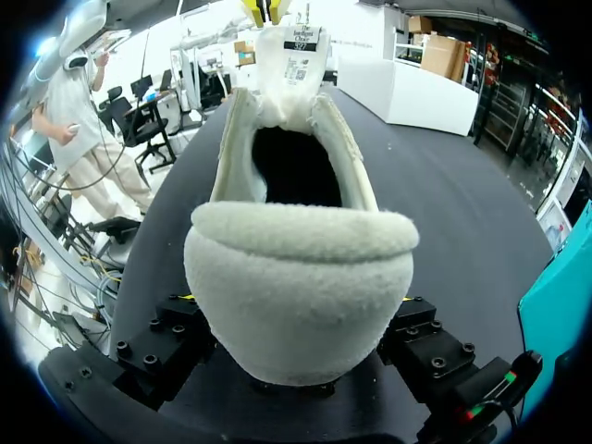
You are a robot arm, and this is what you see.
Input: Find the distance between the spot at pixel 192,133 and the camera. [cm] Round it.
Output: It's roughly 150cm from the lens.
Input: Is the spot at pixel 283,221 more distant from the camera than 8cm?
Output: no
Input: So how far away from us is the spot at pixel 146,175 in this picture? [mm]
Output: The camera is 1629mm from the spot at pixel 146,175.
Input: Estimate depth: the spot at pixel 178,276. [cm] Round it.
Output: 14cm.
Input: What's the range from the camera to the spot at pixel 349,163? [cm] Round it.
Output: 9cm from the camera.
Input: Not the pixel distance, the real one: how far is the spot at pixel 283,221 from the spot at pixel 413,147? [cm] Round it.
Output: About 34cm, straight-line.
